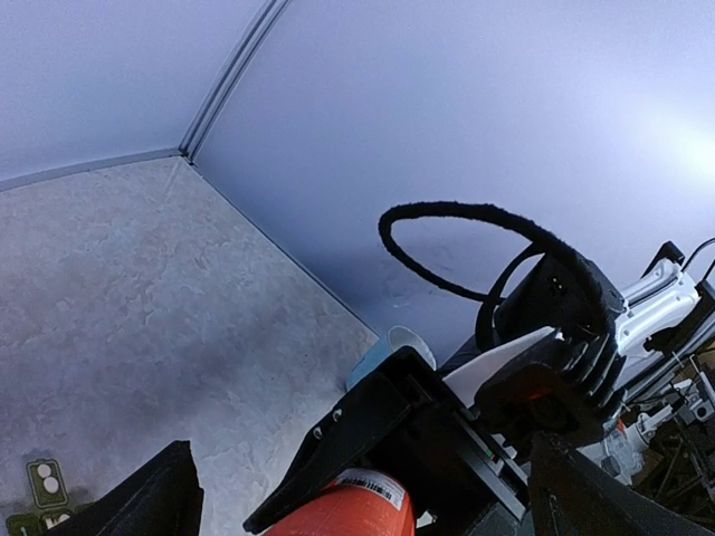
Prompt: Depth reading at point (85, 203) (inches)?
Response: 17.8

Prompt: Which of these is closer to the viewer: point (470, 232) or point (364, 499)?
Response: point (364, 499)

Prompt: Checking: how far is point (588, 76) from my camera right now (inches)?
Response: 20.3

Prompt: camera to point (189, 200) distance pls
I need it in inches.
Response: 24.3

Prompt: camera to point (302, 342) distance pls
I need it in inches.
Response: 21.8

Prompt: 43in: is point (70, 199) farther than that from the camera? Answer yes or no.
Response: no

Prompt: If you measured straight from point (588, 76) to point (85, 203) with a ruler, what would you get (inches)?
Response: 31.0

